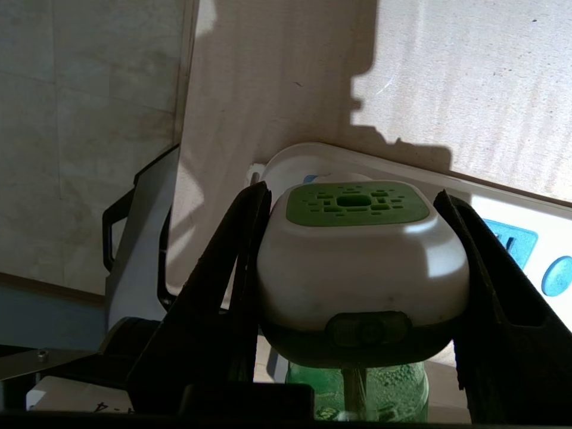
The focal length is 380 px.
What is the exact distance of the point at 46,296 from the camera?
1292 mm

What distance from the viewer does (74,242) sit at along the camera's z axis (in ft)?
4.218

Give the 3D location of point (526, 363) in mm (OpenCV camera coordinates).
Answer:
(41, 26, 62)

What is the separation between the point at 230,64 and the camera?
172 mm

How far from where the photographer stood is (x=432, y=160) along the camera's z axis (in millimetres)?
173

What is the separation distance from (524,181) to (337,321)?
14.3 centimetres

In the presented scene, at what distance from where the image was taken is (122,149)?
1121mm

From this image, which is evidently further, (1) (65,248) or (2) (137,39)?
(1) (65,248)

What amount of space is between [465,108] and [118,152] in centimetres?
111.7

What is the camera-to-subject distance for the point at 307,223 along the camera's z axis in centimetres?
8.6

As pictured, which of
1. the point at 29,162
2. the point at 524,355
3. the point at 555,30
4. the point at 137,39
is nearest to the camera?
the point at 524,355

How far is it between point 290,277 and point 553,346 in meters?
0.051

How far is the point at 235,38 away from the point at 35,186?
1.282 metres

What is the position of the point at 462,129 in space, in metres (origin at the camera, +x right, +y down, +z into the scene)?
(0.080, -0.038, 0.166)

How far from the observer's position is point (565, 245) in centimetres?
16.8

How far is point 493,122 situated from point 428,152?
0.101 ft

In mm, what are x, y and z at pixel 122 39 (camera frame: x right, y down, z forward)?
(-406, -438, 995)

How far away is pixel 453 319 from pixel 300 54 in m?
0.129

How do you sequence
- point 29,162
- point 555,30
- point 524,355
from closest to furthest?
point 524,355 → point 555,30 → point 29,162

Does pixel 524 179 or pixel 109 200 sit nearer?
pixel 524 179

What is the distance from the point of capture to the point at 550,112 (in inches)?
6.21

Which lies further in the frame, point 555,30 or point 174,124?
point 174,124

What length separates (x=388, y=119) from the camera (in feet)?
0.557
